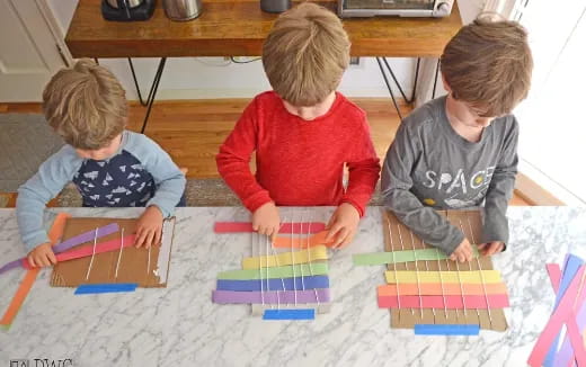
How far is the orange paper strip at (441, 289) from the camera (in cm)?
97.0
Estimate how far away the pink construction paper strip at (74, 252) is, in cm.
104.6
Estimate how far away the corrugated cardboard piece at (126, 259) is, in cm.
101.4
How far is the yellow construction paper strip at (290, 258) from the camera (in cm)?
102.4
